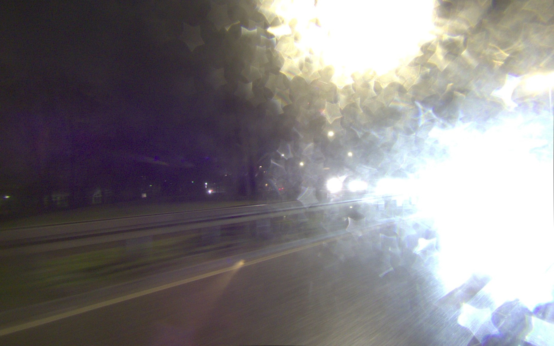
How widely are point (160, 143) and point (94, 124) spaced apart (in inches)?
586

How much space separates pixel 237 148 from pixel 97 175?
1493 inches

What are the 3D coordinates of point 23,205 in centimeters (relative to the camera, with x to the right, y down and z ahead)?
(-4086, 567, 4679)

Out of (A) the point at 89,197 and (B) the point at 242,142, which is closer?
(B) the point at 242,142

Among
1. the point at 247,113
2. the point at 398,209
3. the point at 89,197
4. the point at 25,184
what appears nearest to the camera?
the point at 398,209

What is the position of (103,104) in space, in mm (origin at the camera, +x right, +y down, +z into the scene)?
(-38755, -14304, 65423)

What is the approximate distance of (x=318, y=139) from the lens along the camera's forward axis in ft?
28.6

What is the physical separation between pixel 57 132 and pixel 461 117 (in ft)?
261

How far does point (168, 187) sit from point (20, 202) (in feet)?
82.7

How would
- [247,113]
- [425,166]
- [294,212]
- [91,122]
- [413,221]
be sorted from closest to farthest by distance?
[294,212] → [413,221] → [247,113] → [91,122] → [425,166]

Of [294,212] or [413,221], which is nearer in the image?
[294,212]

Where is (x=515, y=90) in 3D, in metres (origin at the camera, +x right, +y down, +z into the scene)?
(52.59, -16.67, 62.18)

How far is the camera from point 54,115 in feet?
209

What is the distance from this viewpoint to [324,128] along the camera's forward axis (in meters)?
8.32

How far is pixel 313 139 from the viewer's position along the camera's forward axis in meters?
8.85

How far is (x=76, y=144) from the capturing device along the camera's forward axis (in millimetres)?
65801

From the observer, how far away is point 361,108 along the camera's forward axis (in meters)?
11.7

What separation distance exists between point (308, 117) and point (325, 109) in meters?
0.91

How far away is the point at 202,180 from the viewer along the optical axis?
73282 millimetres

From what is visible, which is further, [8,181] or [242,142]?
[8,181]

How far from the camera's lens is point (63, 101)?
64.7 m

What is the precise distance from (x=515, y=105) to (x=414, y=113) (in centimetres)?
2029

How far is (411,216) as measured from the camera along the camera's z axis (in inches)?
372
